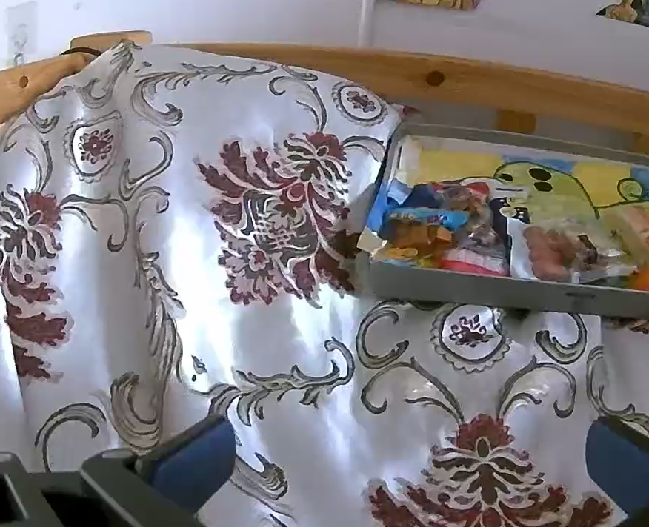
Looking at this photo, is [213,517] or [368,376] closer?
[213,517]

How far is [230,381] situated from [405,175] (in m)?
0.313

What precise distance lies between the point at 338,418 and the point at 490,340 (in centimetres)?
13.4

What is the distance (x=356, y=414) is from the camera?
35.5cm

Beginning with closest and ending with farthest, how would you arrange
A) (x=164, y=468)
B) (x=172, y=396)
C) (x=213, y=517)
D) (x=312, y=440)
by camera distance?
(x=164, y=468) < (x=213, y=517) < (x=172, y=396) < (x=312, y=440)

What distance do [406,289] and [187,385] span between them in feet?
0.662

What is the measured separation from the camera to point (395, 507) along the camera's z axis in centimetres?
28.8

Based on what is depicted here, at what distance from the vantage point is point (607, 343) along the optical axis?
40.0 centimetres

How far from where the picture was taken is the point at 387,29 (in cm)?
66.8

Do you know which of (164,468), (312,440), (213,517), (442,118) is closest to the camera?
(164,468)

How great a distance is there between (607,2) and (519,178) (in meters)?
0.302

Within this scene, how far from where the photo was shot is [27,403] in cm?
26.9

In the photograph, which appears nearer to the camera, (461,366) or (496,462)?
(496,462)

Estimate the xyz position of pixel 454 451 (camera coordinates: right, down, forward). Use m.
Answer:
(0.082, 0.122, 0.333)

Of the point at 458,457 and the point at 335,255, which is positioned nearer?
the point at 458,457

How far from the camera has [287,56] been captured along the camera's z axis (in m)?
0.639

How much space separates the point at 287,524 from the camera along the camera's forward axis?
0.840 ft

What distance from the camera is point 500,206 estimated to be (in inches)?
20.06

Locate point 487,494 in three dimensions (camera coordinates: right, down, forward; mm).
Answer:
(98, 143, 308)

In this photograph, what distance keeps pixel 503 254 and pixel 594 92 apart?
31.3 centimetres

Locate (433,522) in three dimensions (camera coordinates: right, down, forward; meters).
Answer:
(0.058, 0.147, 0.282)

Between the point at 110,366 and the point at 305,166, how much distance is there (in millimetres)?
249

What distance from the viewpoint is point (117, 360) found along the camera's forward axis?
0.338 m
